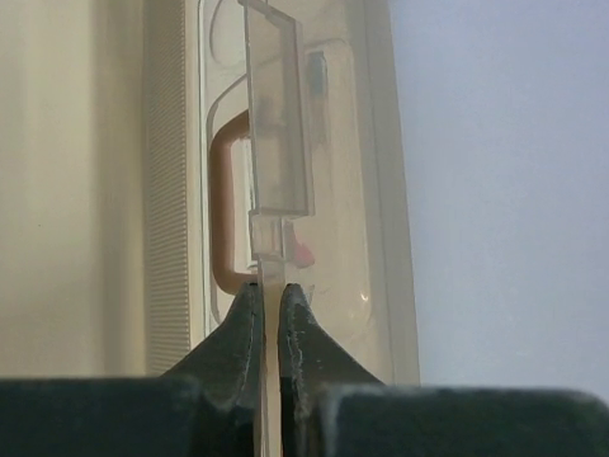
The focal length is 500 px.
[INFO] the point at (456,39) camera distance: 671 mm
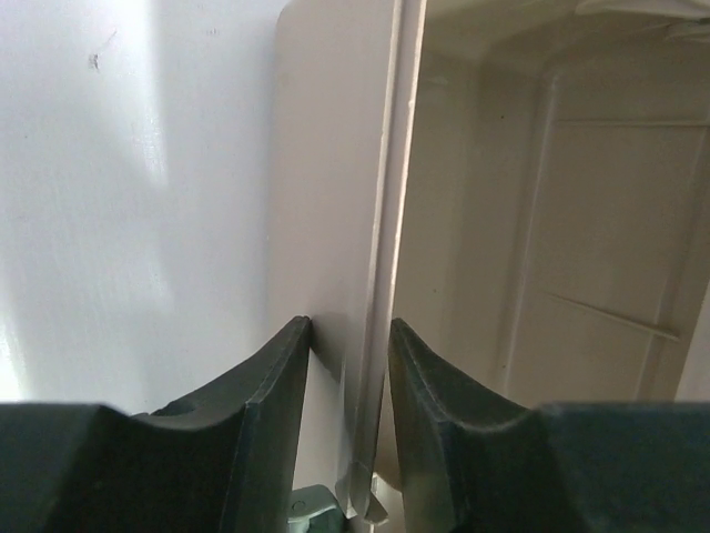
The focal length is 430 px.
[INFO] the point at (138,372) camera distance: 186 mm
